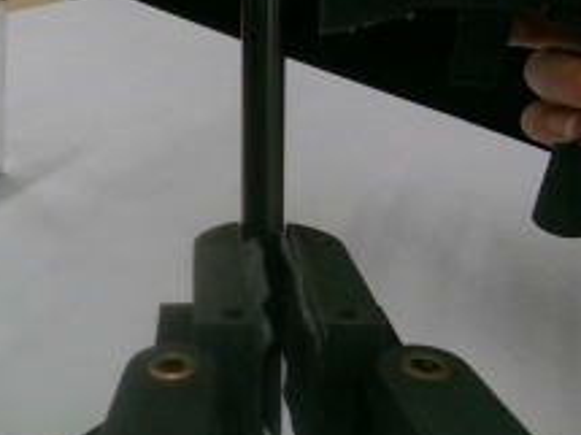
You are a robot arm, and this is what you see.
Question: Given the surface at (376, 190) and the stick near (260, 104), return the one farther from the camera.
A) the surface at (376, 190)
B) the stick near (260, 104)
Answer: A

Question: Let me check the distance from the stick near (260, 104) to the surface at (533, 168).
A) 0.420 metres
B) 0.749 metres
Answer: A

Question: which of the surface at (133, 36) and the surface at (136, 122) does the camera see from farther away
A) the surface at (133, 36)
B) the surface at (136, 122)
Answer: A

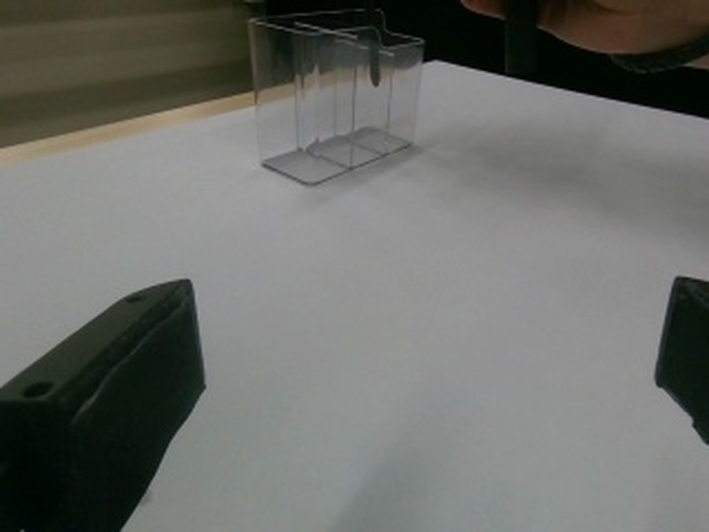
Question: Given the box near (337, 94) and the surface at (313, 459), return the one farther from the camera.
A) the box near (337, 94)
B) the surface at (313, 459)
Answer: A

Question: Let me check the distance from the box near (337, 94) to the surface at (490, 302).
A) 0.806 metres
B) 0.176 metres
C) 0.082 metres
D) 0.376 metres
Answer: B

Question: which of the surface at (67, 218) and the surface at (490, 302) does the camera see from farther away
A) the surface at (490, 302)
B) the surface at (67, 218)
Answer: B

